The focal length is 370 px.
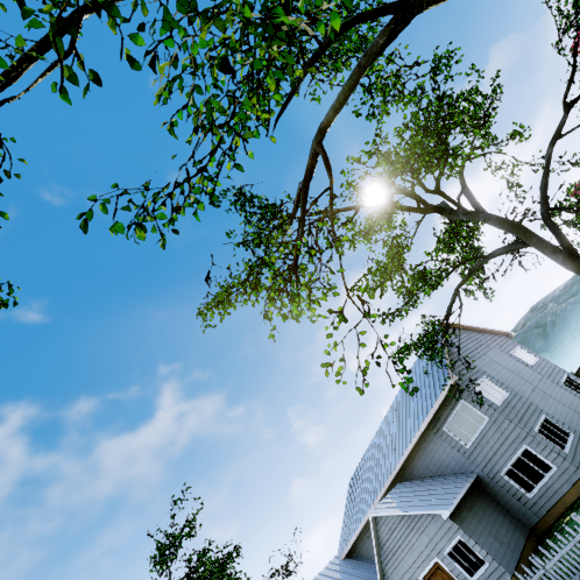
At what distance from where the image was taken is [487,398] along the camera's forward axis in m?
16.5

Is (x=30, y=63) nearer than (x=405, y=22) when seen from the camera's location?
No

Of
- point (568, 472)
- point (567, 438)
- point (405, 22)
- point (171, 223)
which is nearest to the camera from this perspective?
point (171, 223)

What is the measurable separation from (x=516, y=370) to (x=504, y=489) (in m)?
6.76

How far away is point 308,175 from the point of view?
480 inches

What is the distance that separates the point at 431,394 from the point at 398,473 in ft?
17.0

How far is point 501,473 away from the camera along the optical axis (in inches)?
627

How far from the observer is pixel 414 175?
43.6 ft

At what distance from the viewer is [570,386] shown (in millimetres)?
20371

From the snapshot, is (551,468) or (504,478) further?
(504,478)

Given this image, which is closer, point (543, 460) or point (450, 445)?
point (543, 460)

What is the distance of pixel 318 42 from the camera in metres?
7.09

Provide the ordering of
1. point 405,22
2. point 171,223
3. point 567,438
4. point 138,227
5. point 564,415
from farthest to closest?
point 564,415 → point 567,438 → point 405,22 → point 171,223 → point 138,227

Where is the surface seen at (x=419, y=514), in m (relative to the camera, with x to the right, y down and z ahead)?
(5.77, 9.90, 15.76)

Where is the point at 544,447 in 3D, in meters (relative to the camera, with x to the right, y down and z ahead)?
(10.63, 6.58, 14.64)

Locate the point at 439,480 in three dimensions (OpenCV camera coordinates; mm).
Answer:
(7411, 9381, 17567)

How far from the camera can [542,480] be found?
48.7ft

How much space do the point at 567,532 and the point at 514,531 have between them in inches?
114

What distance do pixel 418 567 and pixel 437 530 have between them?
2.47 meters

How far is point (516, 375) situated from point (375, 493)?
33.9ft

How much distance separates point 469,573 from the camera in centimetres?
1443

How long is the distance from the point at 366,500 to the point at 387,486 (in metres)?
3.33

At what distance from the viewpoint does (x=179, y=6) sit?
5652mm
